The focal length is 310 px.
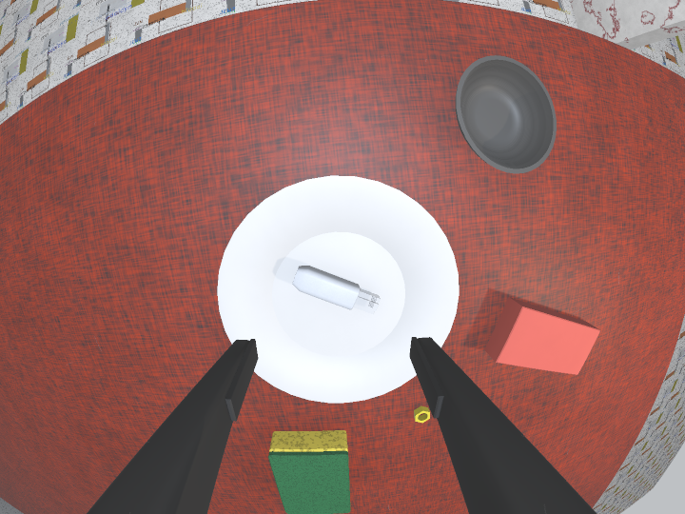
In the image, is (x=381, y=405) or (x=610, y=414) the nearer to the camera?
(x=381, y=405)

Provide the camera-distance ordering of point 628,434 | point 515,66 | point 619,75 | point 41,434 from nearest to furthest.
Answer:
point 515,66, point 619,75, point 41,434, point 628,434

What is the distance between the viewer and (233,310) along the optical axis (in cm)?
19.5

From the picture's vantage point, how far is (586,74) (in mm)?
176

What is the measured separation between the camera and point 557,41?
0.557 ft

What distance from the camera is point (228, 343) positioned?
21.5 cm

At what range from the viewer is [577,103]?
0.599ft

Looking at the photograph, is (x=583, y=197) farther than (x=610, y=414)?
No

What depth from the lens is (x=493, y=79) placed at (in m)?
0.17

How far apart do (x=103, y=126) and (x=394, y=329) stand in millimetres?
267

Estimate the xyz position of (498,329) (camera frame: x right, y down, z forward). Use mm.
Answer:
(121, 57, 217)

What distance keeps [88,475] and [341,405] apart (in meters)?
0.42

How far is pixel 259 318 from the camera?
201 mm

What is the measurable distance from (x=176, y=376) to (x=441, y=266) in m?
0.22

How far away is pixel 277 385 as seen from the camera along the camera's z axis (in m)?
0.21

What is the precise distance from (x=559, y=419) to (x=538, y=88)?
0.33 metres

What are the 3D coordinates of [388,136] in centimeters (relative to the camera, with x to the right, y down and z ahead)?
(2.9, -7.7, 18.7)
